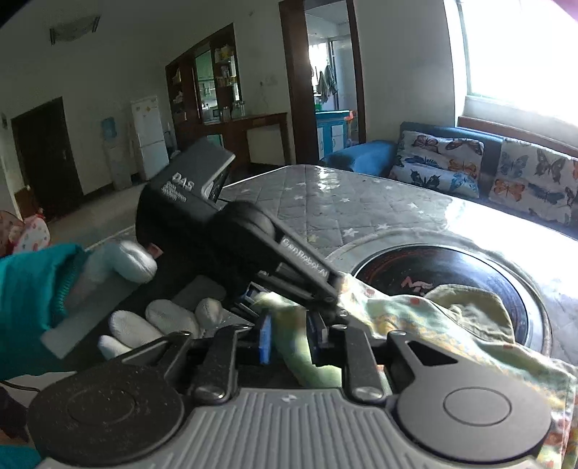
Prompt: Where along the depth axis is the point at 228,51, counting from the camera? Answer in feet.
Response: 9.3

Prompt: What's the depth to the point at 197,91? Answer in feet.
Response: 13.4

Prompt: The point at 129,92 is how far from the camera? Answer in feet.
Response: 12.0

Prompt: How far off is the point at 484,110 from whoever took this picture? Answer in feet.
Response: 5.5

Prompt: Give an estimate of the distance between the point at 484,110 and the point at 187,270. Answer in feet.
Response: 8.7

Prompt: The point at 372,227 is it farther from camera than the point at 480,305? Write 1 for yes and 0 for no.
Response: 1

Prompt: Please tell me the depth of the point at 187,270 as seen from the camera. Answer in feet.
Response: 0.5

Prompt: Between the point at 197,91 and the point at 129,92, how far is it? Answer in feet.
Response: 4.4

